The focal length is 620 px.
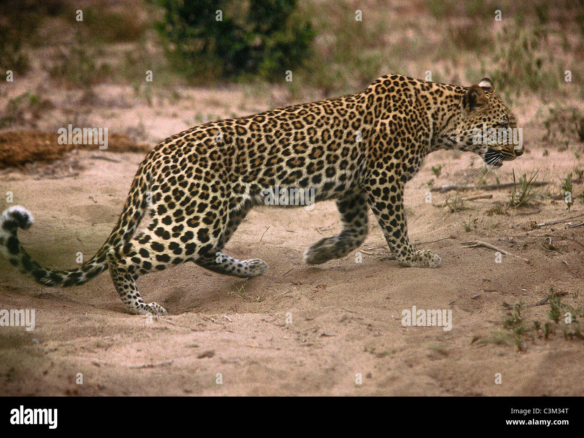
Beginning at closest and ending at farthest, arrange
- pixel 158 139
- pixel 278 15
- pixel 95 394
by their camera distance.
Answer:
pixel 95 394 → pixel 158 139 → pixel 278 15

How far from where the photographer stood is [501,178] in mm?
7945

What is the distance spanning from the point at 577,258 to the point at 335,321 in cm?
255

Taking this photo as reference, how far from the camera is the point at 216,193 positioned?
5349 mm

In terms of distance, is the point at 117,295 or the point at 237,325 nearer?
the point at 237,325

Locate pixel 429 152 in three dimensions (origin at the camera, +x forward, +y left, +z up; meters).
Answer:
(6.15, -1.37, 0.66)

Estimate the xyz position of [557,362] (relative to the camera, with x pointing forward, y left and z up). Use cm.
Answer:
(412, -177, -96)

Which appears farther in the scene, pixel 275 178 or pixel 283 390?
pixel 275 178

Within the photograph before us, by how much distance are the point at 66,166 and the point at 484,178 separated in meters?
5.75

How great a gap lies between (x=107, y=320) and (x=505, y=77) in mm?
8166

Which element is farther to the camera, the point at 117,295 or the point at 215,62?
the point at 215,62

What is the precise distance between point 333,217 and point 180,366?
400 centimetres

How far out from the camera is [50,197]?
25.4 ft

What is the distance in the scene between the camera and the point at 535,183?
7555 mm

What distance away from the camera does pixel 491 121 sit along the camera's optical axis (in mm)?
6047

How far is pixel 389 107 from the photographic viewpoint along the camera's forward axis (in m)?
5.95

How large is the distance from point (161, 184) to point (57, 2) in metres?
15.2

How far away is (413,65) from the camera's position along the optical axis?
1283 cm

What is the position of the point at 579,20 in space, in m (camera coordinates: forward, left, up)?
(13.76, -6.40, 4.41)

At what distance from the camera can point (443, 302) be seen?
5240 mm

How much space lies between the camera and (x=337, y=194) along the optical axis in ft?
19.6

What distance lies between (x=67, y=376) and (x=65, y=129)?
672 cm

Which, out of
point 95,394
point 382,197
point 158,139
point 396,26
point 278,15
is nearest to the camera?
point 95,394
